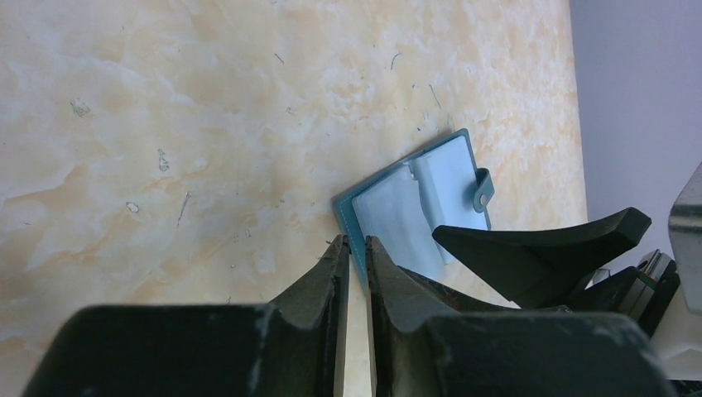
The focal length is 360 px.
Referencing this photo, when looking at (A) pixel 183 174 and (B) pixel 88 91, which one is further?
(A) pixel 183 174

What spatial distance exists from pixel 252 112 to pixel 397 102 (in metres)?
0.124

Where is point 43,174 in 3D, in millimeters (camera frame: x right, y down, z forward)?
(-127, -10, 143)

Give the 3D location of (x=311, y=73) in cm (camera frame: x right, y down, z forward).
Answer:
(-2.9, -8.0, 22.8)

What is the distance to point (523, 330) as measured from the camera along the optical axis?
0.033 metres

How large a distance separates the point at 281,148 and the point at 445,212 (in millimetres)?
150

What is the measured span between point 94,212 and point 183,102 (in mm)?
66

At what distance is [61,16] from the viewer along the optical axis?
14.7 centimetres

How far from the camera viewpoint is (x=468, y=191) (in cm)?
31.5

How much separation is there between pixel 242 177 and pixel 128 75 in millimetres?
70

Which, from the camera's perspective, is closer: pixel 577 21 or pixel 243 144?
pixel 243 144

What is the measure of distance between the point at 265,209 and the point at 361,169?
8.0cm

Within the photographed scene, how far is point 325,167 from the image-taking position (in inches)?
9.28

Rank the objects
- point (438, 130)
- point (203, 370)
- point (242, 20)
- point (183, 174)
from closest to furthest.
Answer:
point (203, 370) < point (183, 174) < point (242, 20) < point (438, 130)

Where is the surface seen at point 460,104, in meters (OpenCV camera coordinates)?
(0.099, -0.089, 0.340)

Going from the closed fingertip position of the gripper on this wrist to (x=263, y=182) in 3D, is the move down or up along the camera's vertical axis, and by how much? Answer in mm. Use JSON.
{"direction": "up", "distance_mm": 29}

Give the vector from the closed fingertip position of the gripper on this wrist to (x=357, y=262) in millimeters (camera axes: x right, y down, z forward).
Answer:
(0, 25, 99)

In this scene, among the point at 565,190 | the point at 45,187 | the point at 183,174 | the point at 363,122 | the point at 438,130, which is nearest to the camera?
the point at 45,187

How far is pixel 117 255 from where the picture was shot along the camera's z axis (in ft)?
0.523

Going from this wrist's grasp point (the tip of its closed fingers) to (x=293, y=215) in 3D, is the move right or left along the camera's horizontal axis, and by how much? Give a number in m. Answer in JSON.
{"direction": "left", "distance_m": 0.039}

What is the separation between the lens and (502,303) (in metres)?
0.393

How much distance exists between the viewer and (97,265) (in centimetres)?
15.5

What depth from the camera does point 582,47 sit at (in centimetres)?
56.1

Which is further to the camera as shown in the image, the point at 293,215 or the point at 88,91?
the point at 293,215

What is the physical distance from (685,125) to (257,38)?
2.034 ft

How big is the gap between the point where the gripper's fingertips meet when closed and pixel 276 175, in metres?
0.085

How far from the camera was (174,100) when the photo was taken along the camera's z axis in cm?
17.5
